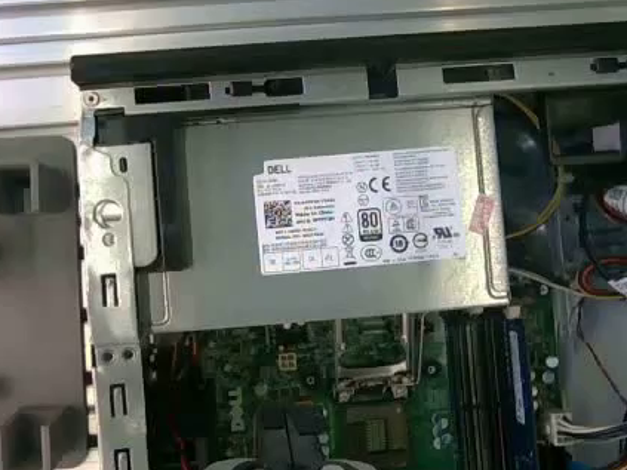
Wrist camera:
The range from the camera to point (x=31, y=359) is 0.350 metres.
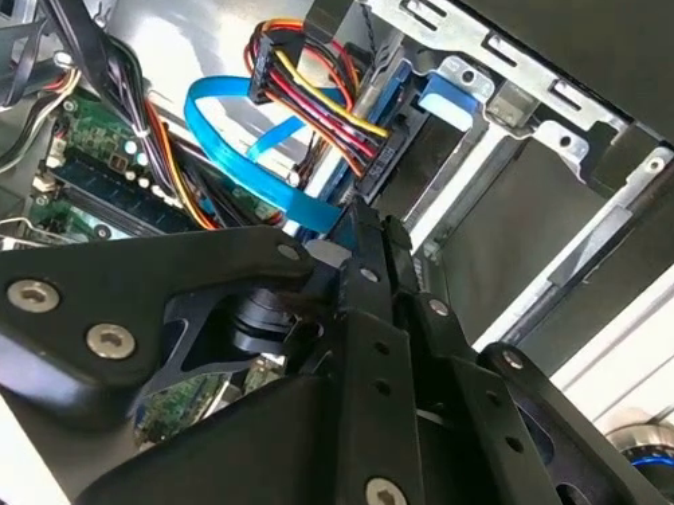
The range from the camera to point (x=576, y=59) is 0.136 metres.
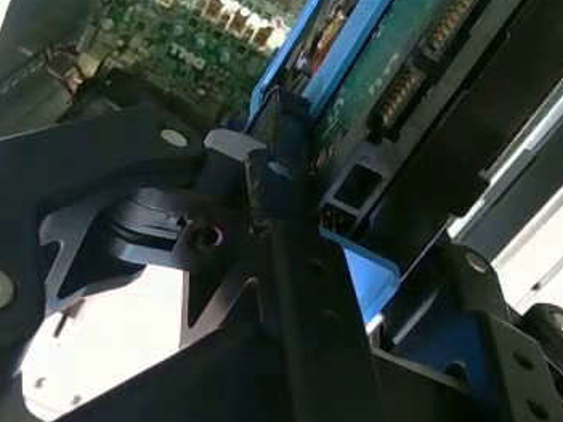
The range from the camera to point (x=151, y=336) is 0.599 metres.
